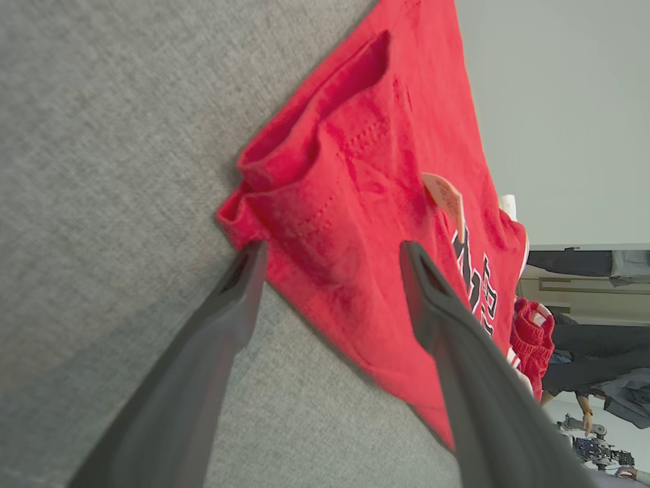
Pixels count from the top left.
The red hem near (363, 170) is at a depth of 12.0 cm.
The image puts the spot at pixel (598, 212) at a depth of 73.1 cm.
Measured from the camera, the spot at pixel (391, 195) is 13.4 cm away.
With the spot at pixel (265, 368) set to zero depth, the spot at pixel (439, 58) sits at 7.8 cm.
Relative to the camera, the spot at pixel (427, 207) sits at a depth of 16.0 cm.
In camera coordinates, the spot at pixel (89, 130) has a depth of 6.5 cm.
